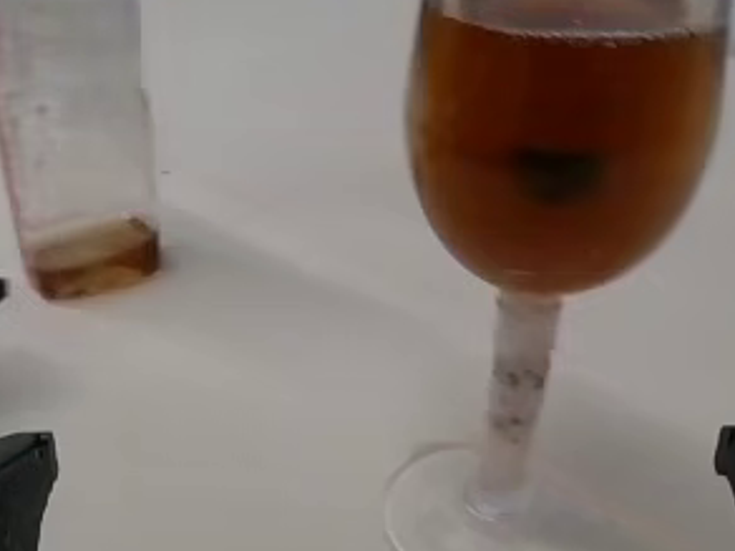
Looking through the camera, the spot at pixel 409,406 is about 33 centimetres away.
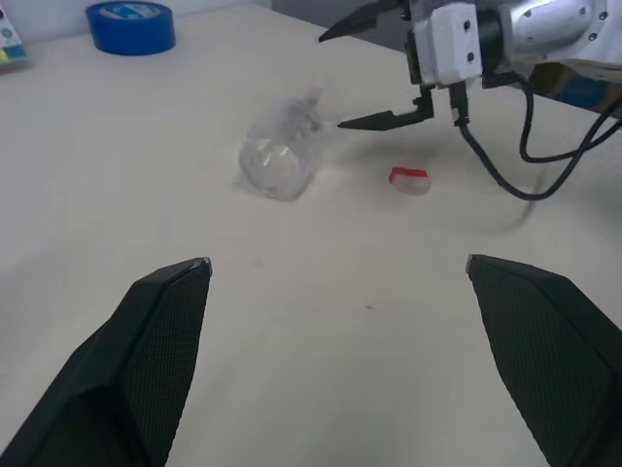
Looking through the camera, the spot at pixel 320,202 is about 34 centimetres away.
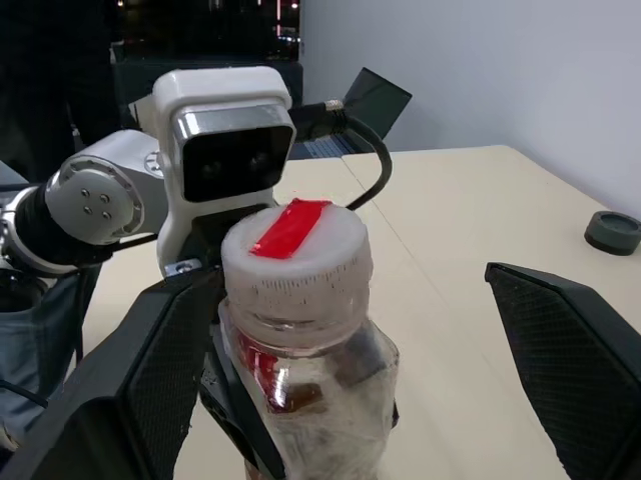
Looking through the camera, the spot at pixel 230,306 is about 11 centimetres away.
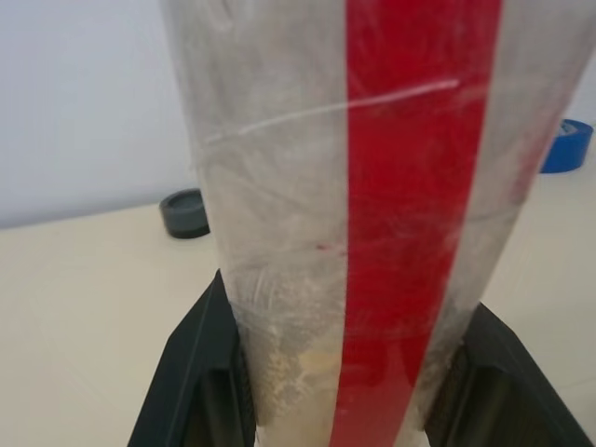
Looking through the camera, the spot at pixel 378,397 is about 6 centimetres away.
